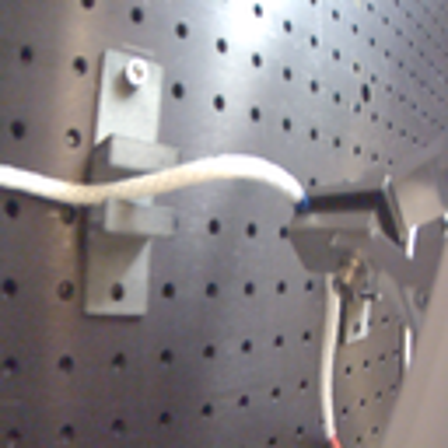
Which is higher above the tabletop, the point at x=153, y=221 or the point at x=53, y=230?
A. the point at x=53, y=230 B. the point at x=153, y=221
B. the point at x=153, y=221
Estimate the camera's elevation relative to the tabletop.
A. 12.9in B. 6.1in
B. 6.1in
